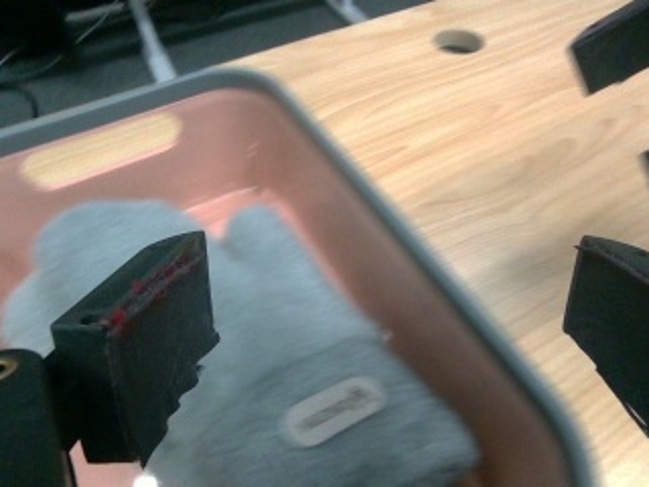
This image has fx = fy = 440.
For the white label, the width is 0.015 meters.
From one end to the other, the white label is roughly 0.036 meters.
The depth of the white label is 0.155 meters.
